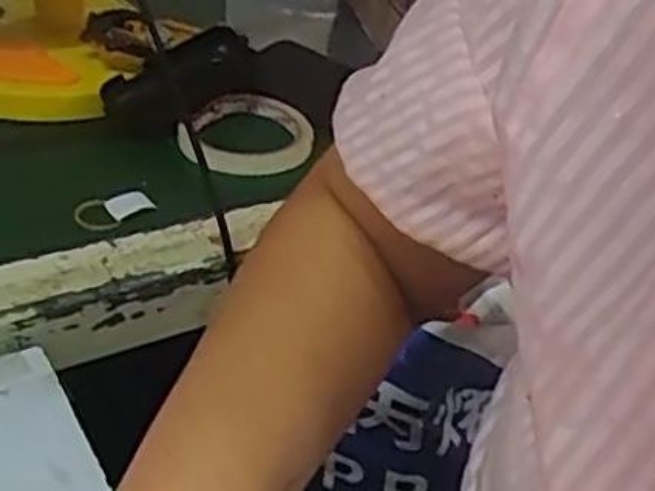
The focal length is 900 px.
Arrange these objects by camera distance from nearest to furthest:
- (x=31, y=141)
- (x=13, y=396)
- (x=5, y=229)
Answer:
(x=13, y=396), (x=5, y=229), (x=31, y=141)

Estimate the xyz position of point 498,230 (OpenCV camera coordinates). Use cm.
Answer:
(6.2, -0.5, 32.8)

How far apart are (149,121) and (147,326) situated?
205 mm

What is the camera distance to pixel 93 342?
0.489 m

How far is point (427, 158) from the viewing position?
319 mm

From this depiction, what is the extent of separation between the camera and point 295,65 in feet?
2.574

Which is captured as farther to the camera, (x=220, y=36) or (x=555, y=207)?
(x=220, y=36)

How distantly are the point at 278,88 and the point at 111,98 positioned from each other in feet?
0.569

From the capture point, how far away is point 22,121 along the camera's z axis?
62.4 centimetres

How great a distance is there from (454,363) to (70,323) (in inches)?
11.32

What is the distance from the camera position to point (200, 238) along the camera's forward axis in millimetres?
522

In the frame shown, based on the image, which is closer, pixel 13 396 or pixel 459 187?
pixel 459 187

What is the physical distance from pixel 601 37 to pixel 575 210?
45 mm

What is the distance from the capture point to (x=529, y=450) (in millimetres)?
280

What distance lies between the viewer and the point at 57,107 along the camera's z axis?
2.046ft

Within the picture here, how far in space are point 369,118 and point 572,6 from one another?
117 mm

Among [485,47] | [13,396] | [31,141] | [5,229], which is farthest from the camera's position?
[31,141]

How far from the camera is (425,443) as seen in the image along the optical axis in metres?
0.704

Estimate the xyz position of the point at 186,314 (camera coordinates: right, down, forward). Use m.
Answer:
(-0.081, 0.040, 0.515)

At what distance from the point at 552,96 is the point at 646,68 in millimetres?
24

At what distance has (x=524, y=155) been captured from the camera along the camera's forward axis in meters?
0.246

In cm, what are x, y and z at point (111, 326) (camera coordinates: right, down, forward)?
(-11.8, 4.4, 48.9)

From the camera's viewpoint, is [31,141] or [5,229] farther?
[31,141]
